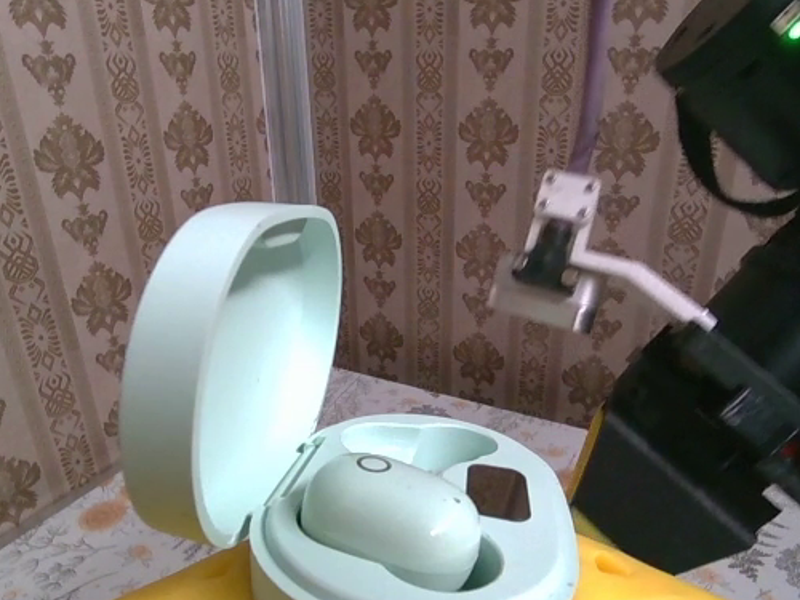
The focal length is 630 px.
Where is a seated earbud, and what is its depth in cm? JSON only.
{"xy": [381, 509], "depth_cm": 7.3}
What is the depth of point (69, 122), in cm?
54.6
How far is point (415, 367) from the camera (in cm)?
83.9
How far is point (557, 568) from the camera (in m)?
0.073
